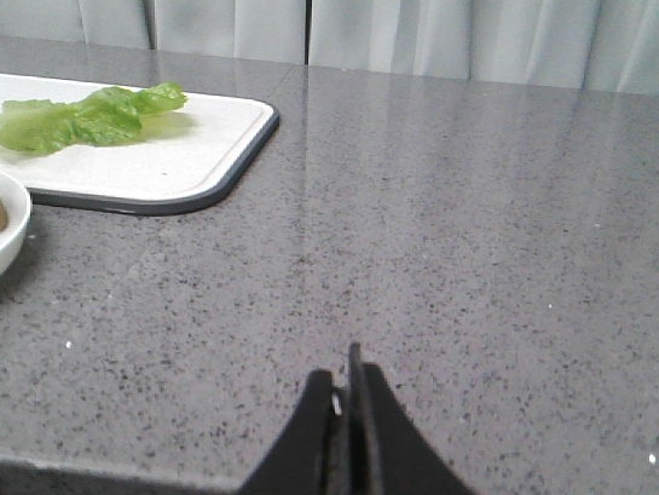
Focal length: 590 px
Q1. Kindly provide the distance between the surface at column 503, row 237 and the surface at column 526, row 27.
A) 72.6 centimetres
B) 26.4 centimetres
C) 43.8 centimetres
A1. C) 43.8 centimetres

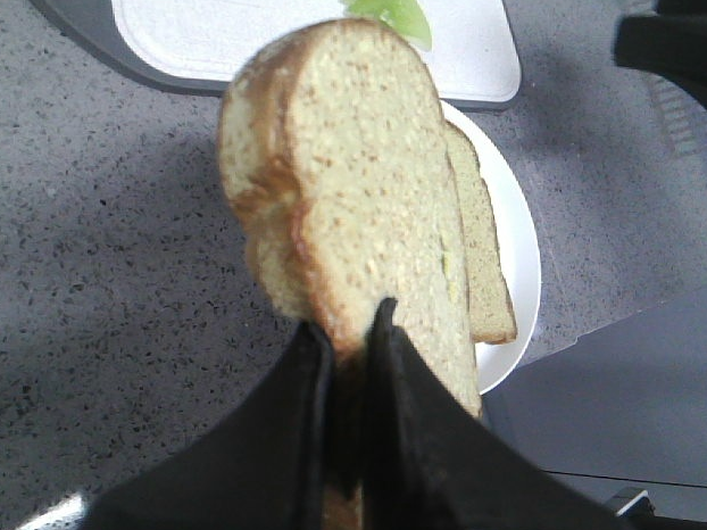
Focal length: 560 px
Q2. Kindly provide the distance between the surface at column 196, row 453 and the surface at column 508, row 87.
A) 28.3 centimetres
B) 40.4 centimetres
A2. B) 40.4 centimetres

